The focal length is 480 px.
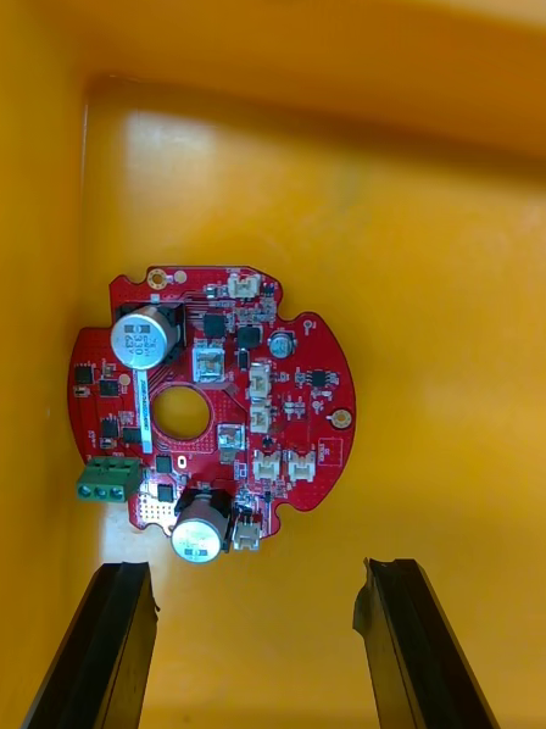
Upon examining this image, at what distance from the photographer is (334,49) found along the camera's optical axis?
0.320 ft

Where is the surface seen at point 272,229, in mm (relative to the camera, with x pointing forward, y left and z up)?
(144, 0, 41)

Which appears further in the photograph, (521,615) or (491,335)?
(521,615)

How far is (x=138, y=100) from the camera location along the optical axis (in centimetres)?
13.1

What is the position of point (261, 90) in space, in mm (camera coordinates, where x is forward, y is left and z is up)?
(126, 3, 74)

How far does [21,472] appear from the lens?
12.4 centimetres

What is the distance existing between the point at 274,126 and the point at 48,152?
0.063 metres

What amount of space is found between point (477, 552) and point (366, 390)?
8.3 centimetres

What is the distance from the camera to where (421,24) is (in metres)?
0.084

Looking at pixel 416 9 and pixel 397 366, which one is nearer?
pixel 416 9

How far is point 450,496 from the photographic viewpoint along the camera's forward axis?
0.178 m

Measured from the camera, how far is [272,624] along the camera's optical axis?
0.187 m

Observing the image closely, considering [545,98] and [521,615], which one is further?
[521,615]

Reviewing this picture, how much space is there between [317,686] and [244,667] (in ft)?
0.106

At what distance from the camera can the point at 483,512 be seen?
0.181 metres

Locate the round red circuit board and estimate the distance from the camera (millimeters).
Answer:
(212, 411), 149 millimeters

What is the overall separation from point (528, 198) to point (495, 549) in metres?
0.129

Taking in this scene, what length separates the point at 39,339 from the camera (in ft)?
0.401
